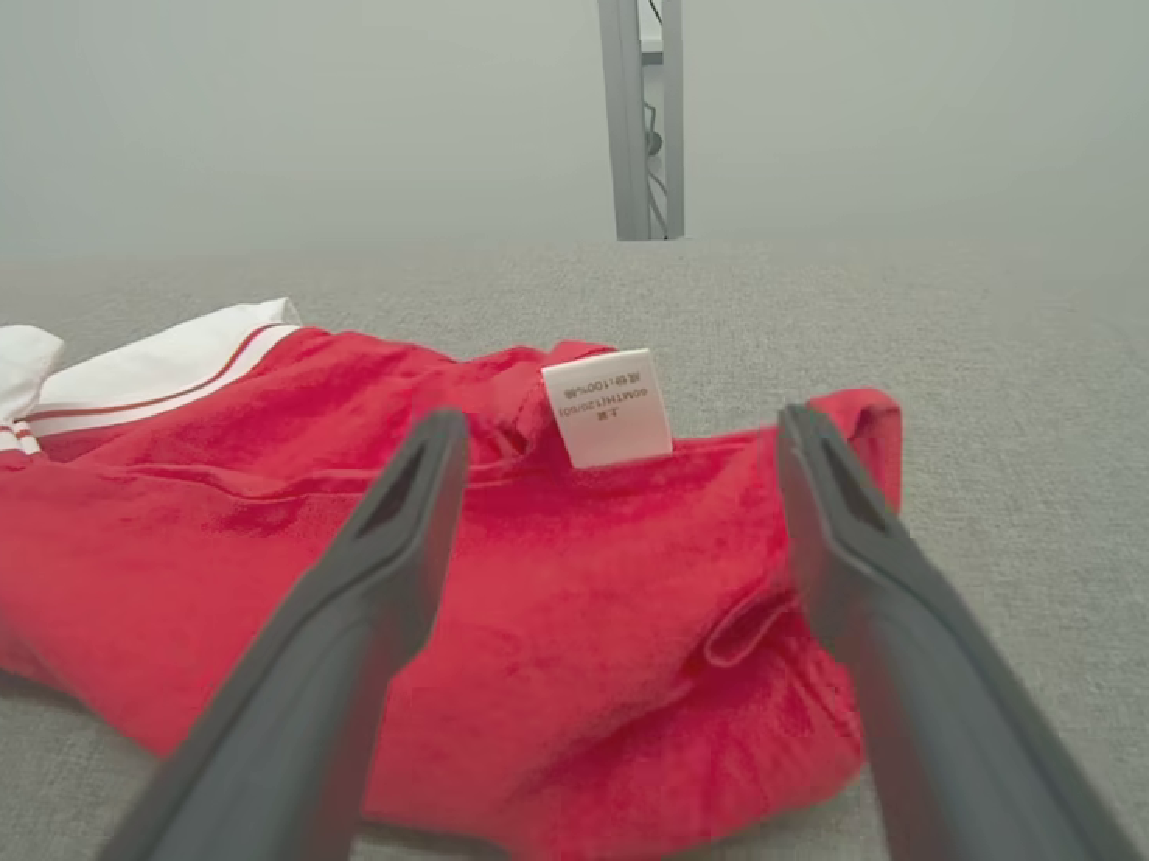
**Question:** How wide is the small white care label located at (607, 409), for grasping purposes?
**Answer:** 2.5 cm.

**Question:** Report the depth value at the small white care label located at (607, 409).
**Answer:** 17.5 cm.

